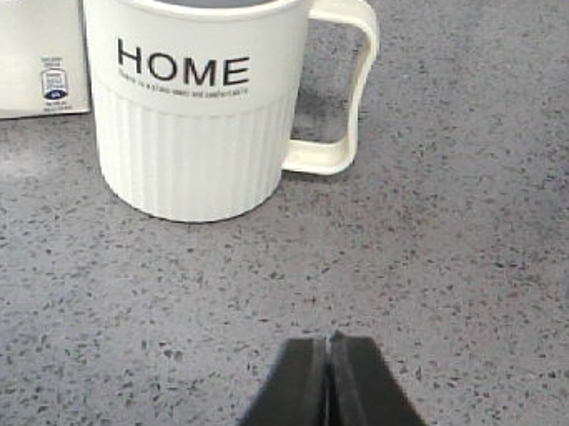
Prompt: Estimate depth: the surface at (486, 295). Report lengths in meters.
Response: 0.312 m

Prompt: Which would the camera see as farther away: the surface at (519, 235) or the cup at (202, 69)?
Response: the surface at (519, 235)

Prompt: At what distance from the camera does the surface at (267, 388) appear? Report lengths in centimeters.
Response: 9.6 cm

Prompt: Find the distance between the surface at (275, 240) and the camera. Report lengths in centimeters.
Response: 32.1 cm

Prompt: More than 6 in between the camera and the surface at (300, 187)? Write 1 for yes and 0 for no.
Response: 1

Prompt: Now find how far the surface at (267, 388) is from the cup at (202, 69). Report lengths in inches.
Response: 7.4 in

